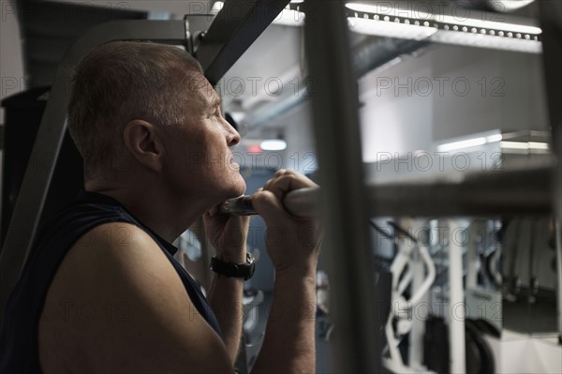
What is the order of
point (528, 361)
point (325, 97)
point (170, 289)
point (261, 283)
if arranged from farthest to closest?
point (261, 283), point (528, 361), point (170, 289), point (325, 97)

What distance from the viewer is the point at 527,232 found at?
368 cm

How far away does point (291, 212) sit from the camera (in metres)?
0.65

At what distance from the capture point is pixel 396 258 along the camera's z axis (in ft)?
14.2

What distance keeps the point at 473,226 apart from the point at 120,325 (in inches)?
143

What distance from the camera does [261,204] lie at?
0.69 meters

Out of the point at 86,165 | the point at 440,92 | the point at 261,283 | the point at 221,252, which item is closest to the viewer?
the point at 86,165

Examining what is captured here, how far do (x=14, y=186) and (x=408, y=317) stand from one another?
314 centimetres

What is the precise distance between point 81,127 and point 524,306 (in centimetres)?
395

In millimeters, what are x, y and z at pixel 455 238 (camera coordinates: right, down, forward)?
(1485, 438, 4094)

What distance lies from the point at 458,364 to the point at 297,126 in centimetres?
605

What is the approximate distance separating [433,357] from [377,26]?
291 cm

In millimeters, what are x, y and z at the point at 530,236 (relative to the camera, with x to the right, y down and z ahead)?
(1903, 378, 3672)

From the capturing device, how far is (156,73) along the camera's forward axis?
881 mm

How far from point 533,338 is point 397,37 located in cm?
251

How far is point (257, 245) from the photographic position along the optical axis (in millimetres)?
4055

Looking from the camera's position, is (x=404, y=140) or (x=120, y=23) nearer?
(x=120, y=23)

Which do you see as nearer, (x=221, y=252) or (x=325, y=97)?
(x=325, y=97)

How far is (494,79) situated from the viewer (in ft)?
19.4

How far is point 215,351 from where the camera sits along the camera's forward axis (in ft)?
2.10

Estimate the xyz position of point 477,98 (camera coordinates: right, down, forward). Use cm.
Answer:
(247, -111, 607)

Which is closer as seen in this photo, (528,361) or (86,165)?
(86,165)

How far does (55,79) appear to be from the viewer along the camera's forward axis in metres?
1.28
